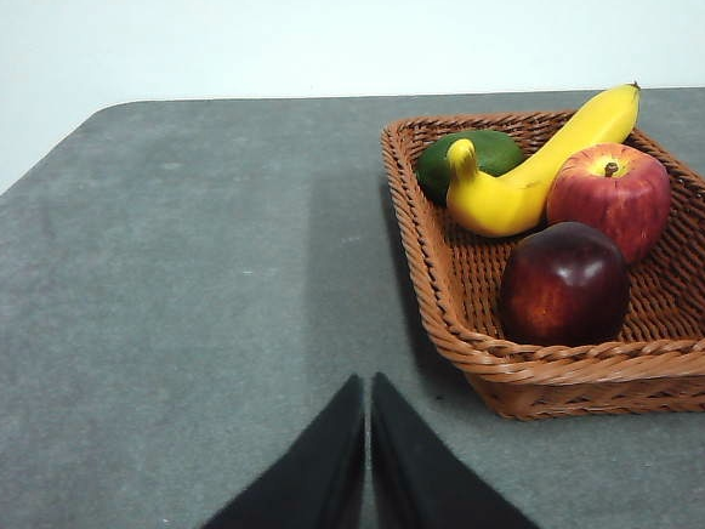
From the viewpoint of this photo, the surface at column 479, row 205 is 33.4 cm away.
From the viewpoint of this photo, the surface at column 382, row 83 is 69.1 cm away.
From the viewpoint of this photo, the surface at column 669, row 26 is 66.7 cm away.
